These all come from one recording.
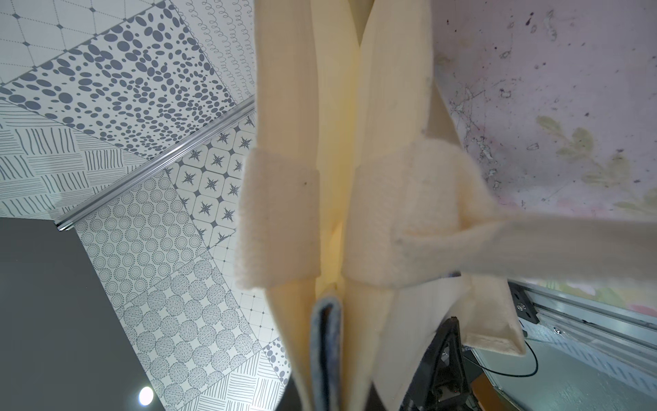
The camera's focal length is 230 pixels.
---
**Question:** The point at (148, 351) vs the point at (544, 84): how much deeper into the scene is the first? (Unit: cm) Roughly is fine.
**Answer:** 52

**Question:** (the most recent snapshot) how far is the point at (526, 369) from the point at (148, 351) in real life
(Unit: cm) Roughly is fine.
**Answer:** 105

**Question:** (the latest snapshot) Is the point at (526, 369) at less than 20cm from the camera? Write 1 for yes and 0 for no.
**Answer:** 0

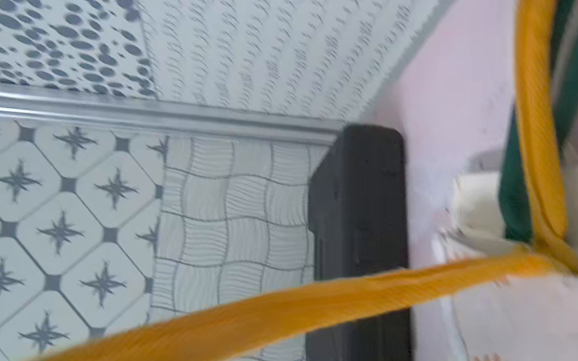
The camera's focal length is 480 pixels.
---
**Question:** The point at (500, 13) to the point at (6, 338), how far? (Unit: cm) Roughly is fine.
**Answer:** 62

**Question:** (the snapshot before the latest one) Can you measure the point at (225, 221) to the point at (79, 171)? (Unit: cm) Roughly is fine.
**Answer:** 40

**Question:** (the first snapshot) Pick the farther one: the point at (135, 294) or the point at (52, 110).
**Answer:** point at (135, 294)

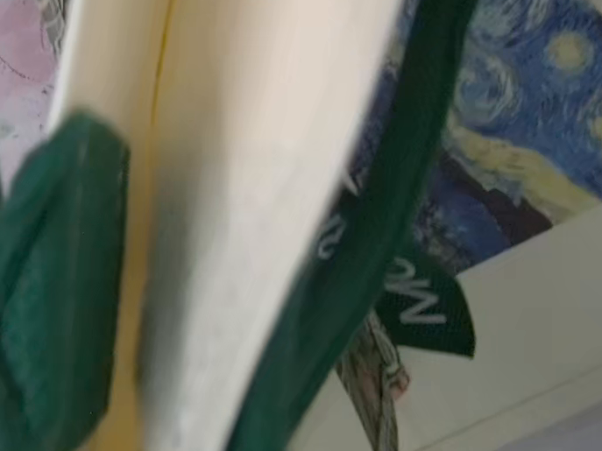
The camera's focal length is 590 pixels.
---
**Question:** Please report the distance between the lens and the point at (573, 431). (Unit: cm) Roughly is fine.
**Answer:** 31

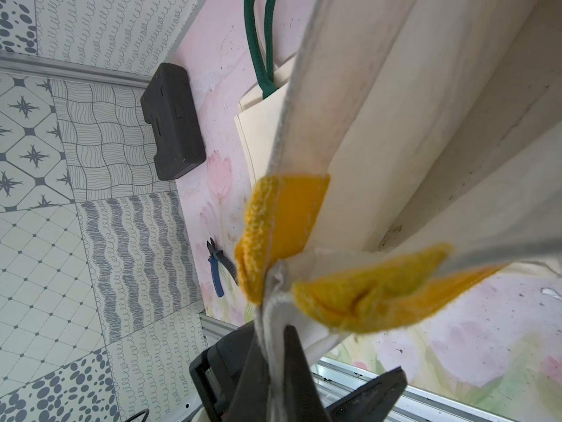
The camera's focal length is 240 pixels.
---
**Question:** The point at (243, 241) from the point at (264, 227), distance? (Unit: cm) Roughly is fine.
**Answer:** 1

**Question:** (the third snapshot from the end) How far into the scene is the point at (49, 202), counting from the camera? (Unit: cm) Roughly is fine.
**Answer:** 66

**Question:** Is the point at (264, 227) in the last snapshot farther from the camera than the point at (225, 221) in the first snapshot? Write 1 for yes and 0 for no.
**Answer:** 0

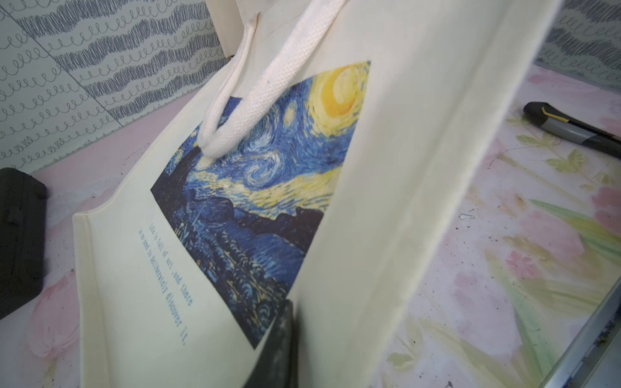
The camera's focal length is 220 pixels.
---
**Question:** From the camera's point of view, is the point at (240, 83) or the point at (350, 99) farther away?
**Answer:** point at (240, 83)

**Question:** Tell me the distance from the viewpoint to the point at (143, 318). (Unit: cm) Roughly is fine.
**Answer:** 14

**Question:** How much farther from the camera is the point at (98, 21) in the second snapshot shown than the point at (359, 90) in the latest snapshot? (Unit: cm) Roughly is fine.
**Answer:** 42

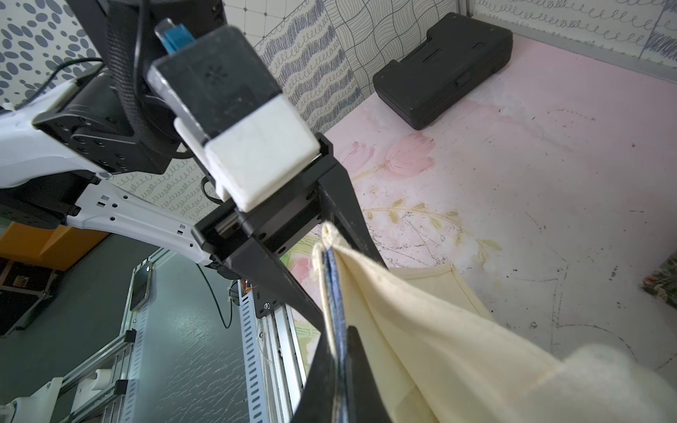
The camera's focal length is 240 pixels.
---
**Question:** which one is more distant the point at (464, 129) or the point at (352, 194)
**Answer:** point at (464, 129)

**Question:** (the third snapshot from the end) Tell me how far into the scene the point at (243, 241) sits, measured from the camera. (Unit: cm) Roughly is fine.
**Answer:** 8

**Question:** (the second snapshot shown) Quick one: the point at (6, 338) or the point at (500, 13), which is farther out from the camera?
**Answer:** point at (6, 338)

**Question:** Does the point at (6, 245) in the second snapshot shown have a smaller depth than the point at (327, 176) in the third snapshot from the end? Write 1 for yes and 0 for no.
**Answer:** 0

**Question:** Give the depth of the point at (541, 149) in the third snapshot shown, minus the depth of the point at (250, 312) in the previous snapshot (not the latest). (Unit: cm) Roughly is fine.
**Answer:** 22

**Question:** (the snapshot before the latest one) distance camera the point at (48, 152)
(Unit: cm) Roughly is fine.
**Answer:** 47

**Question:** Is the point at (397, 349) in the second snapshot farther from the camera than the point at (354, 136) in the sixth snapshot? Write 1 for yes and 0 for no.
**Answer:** 0

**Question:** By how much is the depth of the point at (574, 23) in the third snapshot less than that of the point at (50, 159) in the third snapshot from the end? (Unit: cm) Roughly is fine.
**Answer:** 22

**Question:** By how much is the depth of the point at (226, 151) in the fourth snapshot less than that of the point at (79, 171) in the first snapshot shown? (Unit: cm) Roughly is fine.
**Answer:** 11

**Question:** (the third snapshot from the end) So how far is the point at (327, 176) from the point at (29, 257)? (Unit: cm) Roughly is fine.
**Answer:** 73

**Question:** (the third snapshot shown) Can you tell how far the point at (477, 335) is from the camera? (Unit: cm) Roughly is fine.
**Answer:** 31

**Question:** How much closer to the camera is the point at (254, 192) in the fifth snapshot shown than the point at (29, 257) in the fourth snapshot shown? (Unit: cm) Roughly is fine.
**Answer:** 37

